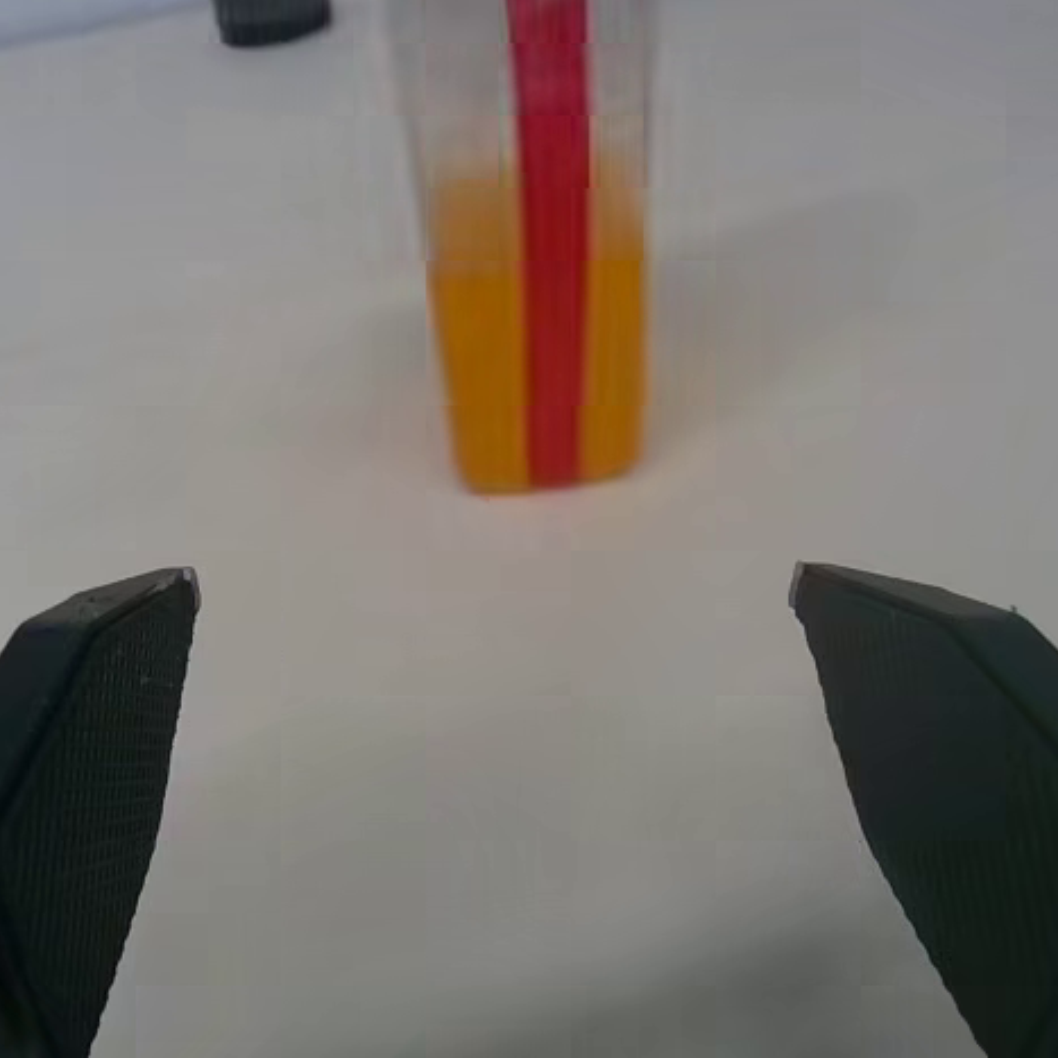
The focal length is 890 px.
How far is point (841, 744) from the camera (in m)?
0.09
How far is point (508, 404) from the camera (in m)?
0.19
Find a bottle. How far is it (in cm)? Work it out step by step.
Position in the image: (261, 5)
Edge pixels: (216, 9), (329, 9)
Size in the image = 329 − 216 = 113 px
Real size ≈ 6.0 cm
Depth = focal length × real size / size in the image = 890 × 6.0 / 113 = 47.3 cm
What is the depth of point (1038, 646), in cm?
7.2
